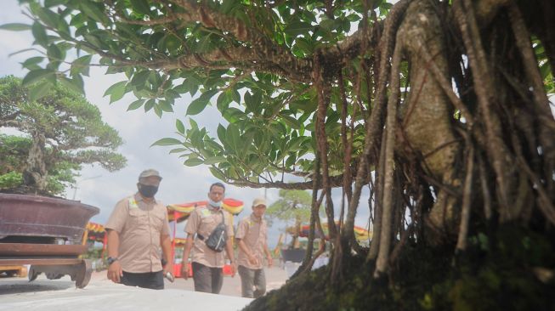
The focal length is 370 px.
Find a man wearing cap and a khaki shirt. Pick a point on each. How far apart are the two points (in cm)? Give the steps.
Man wearing cap: at (139, 237), depth ≈ 328.9 cm
Khaki shirt: at (139, 233), depth ≈ 330.1 cm
Offset in the image plane ≈ 3.5 cm
Depth offset = 330.1 - 328.9 = 1.2 cm
Total distance = √(offset in the image plane² + depth offset²) = √(3.5² + 1.2²) = 3.7 cm
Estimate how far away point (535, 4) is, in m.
1.419
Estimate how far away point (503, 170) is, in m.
1.195
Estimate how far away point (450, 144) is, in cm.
131.4
